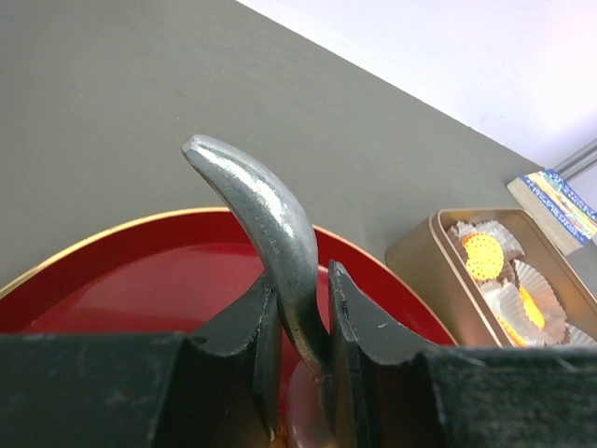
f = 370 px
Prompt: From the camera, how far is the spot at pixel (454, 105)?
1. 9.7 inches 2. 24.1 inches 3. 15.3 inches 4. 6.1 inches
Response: 2

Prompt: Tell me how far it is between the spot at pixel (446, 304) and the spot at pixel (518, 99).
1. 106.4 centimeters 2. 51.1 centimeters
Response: 2

